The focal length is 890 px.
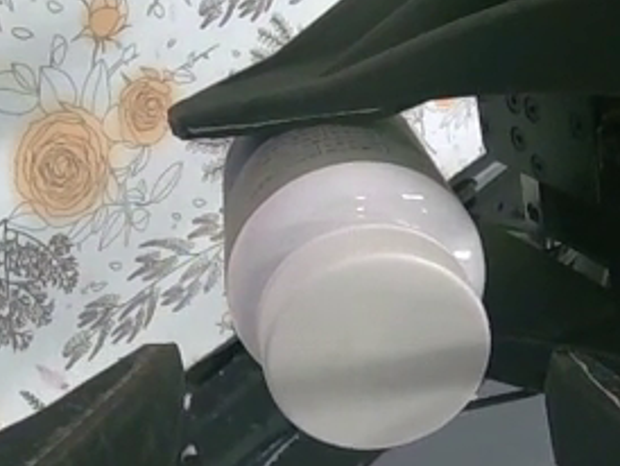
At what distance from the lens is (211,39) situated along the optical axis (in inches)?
14.33

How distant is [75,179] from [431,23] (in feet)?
0.57

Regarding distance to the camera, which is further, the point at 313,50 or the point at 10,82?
the point at 10,82

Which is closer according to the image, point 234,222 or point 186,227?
point 234,222

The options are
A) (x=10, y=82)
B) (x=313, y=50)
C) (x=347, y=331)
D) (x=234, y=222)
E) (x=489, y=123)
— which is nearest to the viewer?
(x=347, y=331)

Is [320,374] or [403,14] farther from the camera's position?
[403,14]

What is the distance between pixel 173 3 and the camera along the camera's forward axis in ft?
1.13

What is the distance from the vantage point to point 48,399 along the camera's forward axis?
1.092 ft

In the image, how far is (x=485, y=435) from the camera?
25.39 inches

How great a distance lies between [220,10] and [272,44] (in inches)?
1.37

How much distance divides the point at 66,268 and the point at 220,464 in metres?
0.14

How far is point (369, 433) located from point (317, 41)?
91mm

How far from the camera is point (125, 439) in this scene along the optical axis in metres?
0.12

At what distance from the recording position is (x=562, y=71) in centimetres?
15.6

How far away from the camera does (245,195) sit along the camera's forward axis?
6.91 inches

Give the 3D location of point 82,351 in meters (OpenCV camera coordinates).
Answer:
(-0.086, 0.045, 0.341)

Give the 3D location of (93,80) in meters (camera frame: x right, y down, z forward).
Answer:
(-0.076, -0.054, 0.324)

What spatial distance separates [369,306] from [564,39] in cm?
5.8

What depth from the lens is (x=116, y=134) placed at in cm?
33.5

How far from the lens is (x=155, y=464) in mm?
135

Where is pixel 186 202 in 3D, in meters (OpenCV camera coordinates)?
(-0.050, -0.012, 0.369)

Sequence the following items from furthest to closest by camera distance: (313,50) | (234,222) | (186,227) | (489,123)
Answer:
(186,227) > (489,123) > (313,50) > (234,222)

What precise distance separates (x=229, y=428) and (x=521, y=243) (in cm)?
23.2
